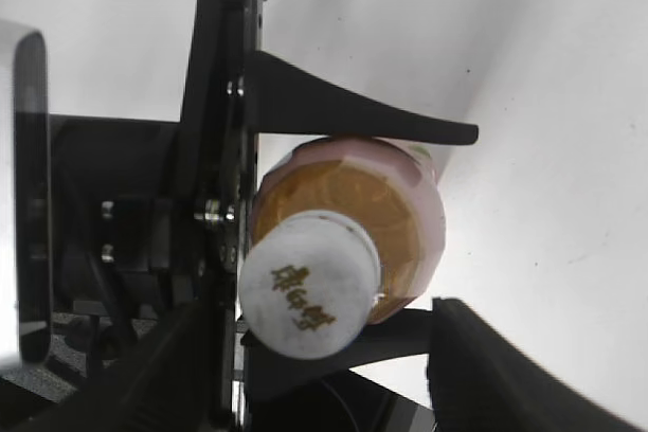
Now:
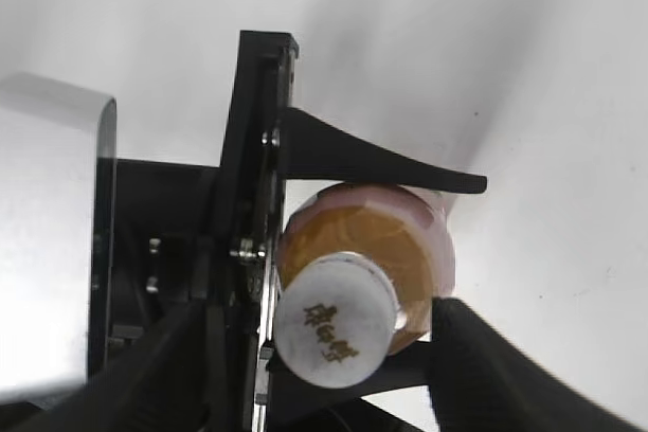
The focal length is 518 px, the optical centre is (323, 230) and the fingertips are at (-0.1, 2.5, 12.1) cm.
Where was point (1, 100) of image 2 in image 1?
out of view
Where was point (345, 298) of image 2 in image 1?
[317, 257]
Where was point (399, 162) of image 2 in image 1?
[381, 111]
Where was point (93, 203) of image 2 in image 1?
[13, 149]
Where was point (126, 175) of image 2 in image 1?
[75, 132]
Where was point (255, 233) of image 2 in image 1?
[223, 194]
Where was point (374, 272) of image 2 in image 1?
[352, 230]
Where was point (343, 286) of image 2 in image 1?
[316, 245]
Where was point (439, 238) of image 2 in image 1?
[427, 196]
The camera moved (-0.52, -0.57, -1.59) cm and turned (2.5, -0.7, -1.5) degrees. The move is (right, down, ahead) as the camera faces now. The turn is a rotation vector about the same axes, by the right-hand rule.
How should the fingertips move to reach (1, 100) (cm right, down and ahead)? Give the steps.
Match in image 1: out of view, so can't triangulate
Depth by eye ≈ 10.7 cm
Right of the camera = (x − centre x) × depth ÷ focal length = (1 − 323) × 10.7 ÷ 518 = -6.7 cm
Down from the camera = (y − centre y) × depth ÷ focal length = (100 − 230) × 10.7 ÷ 518 = -2.7 cm
Offset = (right, down, depth) − fingertips = (-6.7, -2.7, 10.7) − (-0.1, 2.5, 12.1) = (-6.6, -5.2, -1.4) cm
If I closed now, would that point be between the fingertips? no
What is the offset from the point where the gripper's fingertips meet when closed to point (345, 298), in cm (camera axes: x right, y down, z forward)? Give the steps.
Match in image 1: (317, 257)
Lens distortion: small
Corrected for the turn = (317, 257) rotated by (-2.5, 0.7, 1.5) degrees = (322, 280)
Shift in x = 322 − 345 = -23 px
Pixels from centre = 322 − 323 = -1 px
Depth = (focal length × move right − pixels from centre × move ahead) ÷ shift = (518 × (-0.52) − (-1) × (-1.59)) ÷ (-23) = (-269.36 − 1.59) ÷ (-23) = -270.95 ÷ (-23) = 11.8 cm
Right of the camera = (x − centre x) × depth ÷ focal length = (345 − 323) × 11.8 ÷ 518 = 0.5 cm
Down from the camera = (y − centre y) × depth ÷ focal length = (298 − 230) × 11.8 ÷ 518 = 1.5 cm
Offset = (right, down, depth) − fingertips = (0.5, 1.5, 11.8) − (-0.1, 2.5, 12.1) = (0.6, -1.0, -0.3) cm
If I closed now, would that point be between the fingertips? maybe
